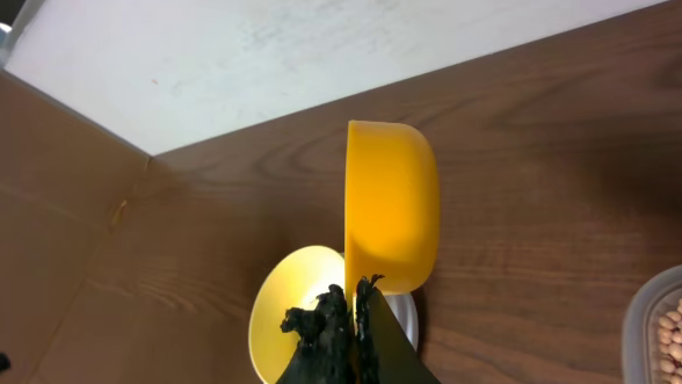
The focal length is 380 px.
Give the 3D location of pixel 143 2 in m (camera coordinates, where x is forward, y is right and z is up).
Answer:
(0.519, -0.277, 0.265)

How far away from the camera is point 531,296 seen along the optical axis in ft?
0.960

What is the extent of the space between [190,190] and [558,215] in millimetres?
672

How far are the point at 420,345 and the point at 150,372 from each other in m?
0.431

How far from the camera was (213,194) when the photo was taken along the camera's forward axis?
2.306 feet

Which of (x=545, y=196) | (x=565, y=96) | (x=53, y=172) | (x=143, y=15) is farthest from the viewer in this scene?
(x=53, y=172)

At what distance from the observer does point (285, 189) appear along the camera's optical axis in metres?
0.565

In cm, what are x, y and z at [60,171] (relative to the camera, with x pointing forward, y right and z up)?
(87.7, -66.0, 4.9)

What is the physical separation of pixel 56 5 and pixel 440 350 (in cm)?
72.4

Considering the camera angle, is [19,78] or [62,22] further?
[19,78]

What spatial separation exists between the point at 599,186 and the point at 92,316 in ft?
2.935

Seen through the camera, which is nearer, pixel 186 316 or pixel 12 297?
pixel 186 316

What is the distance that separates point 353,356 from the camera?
0.226ft

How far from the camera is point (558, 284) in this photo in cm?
28.5

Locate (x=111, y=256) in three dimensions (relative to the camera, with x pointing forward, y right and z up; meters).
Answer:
(0.863, -0.528, -0.150)

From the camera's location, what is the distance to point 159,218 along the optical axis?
31.67 inches

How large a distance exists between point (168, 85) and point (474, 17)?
21.21 inches

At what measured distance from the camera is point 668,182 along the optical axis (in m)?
0.274

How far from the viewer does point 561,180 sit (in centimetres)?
32.2

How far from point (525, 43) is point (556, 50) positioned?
0.128ft

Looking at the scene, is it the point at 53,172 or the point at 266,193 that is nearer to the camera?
the point at 266,193

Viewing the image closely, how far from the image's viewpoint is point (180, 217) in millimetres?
743

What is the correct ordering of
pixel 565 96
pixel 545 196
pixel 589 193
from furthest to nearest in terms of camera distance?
pixel 565 96 > pixel 545 196 > pixel 589 193
